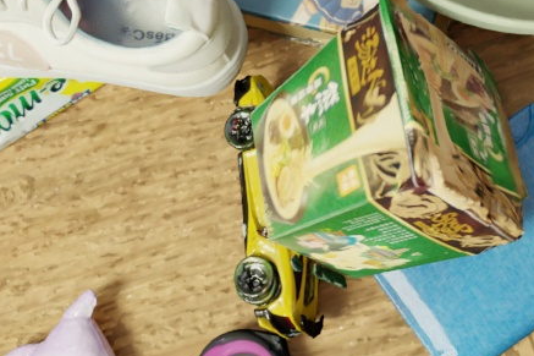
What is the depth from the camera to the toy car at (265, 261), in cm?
63.7
